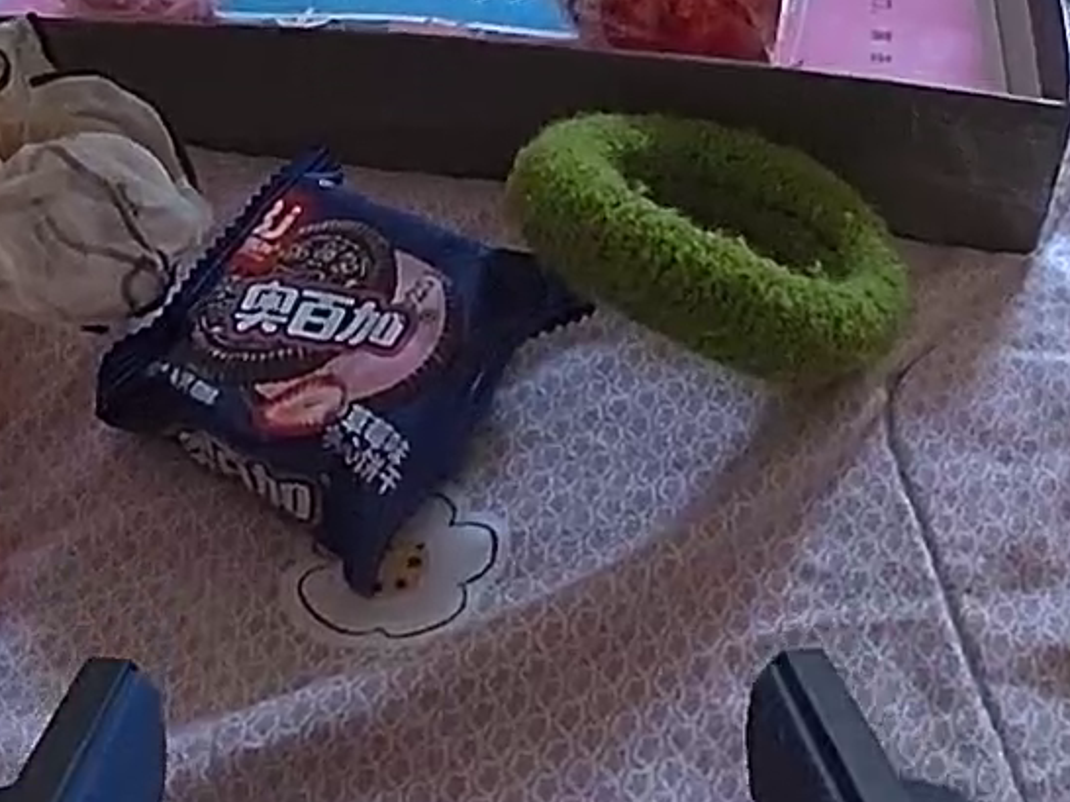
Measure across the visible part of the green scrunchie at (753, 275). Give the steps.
Physical size ≈ 7.2 cm
Edge pixels: (530, 144), (900, 329)
Size in pixels = √((900 − 530)² + (329 − 144)²) = 414 px
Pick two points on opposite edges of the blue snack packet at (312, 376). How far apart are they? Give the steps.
Physical size ≈ 5.6 cm
Edge pixels: (235, 479), (430, 221)
Size in pixels = √((430 − 235)² + (479 − 221)²) = 323 px
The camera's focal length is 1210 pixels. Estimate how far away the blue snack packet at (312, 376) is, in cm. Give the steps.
Depth = focal length × physical size ÷ size in pixels = 1210 × 5.6 ÷ 323 = 21.0 cm
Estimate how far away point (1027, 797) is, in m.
0.16
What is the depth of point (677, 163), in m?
0.24
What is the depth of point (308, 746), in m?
0.17
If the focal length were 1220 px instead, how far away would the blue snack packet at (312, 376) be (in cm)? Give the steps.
Depth = focal length × physical size ÷ size in pixels = 1220 × 5.6 ÷ 323 = 21.2 cm
